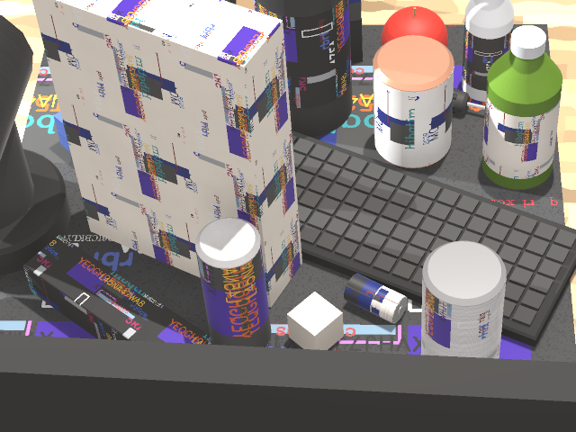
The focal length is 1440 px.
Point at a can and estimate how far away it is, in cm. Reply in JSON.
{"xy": [463, 301], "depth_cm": 111.9}
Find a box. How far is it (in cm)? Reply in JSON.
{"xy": [103, 298], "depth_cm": 124.4}
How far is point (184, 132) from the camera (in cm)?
115.4
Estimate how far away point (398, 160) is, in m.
1.368
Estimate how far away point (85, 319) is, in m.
1.254
